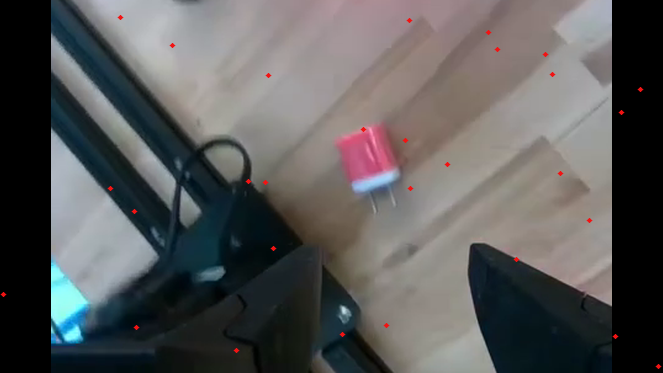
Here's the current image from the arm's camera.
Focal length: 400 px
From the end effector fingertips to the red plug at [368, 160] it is 0.13 m.
